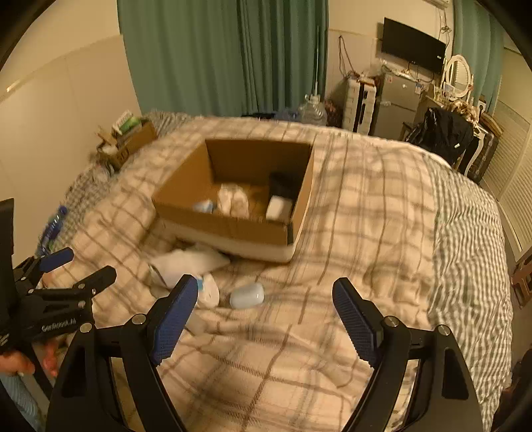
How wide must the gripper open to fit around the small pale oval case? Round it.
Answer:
3cm
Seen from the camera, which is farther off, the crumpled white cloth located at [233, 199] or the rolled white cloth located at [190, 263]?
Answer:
the crumpled white cloth
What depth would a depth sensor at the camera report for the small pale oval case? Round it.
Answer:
27cm
